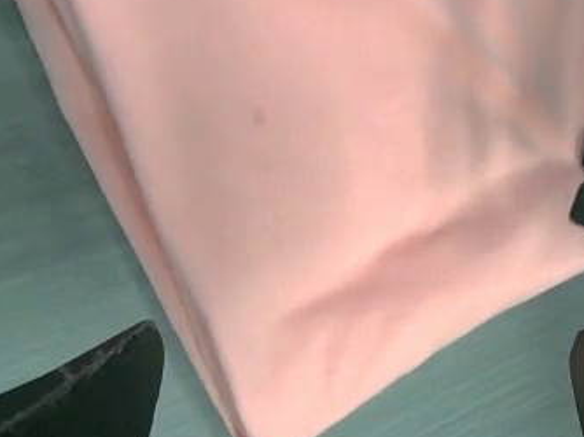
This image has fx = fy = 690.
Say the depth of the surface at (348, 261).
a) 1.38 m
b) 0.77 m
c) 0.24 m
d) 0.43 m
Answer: c
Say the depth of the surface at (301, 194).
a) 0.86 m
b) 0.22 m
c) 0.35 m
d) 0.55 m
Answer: b
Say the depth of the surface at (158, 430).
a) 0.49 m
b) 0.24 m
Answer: b
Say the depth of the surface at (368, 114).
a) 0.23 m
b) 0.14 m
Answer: a
